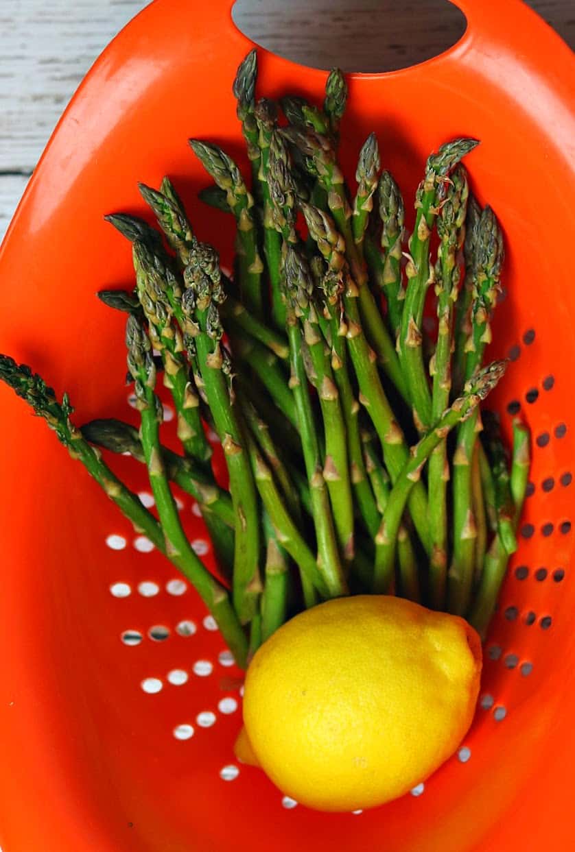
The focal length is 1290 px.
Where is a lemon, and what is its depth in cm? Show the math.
Position in the image: (359, 700)
Edge pixels: (241, 758), (479, 639)
Size in the image = √((479 − 241)² + (758 − 639)²) = 266 px
Real size ≈ 8.8 cm
Depth = focal length × real size ÷ size in the image = 1290 × 8.8 ÷ 266 = 42.7 cm
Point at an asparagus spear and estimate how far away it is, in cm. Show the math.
Position in the image: (444, 371)
Edge pixels: (434, 606), (458, 166)
Size in the image = √((458 − 434)² + (606 − 166)²) = 441 px
Real size ≈ 15.5 cm
Depth = focal length × real size ÷ size in the image = 1290 × 15.5 ÷ 441 = 45.3 cm
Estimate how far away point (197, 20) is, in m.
0.451
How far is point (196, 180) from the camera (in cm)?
47.9
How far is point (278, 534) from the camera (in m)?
0.463
